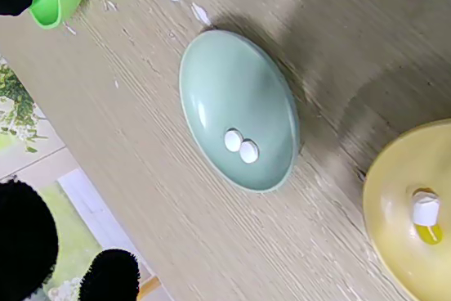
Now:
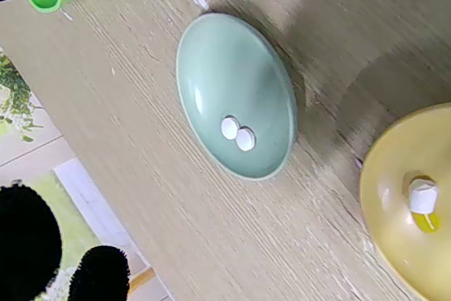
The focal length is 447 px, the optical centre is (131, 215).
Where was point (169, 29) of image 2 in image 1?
[171, 45]
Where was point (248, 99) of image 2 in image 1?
[251, 112]
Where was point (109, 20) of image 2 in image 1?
[111, 35]
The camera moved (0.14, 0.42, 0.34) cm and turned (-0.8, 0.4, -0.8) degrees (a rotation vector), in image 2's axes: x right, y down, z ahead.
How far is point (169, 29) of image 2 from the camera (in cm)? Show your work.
Match in image 1: (171, 45)
Lens distortion: small
With the camera's turn undone = (171, 45) rotated by (0.8, -0.4, 0.8) degrees = (170, 38)
Disparity in y = 38 - 29 = 9 px, too small to triangulate
Estimated depth ~ 27.2 cm
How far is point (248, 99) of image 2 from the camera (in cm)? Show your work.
Match in image 1: (251, 112)
Lens distortion: small
With the camera's turn undone = (251, 112) rotated by (0.8, -0.4, 0.8) degrees = (250, 107)
Disparity in y = 107 - 99 = 8 px, too small to triangulate
Estimated depth ~ 24.0 cm
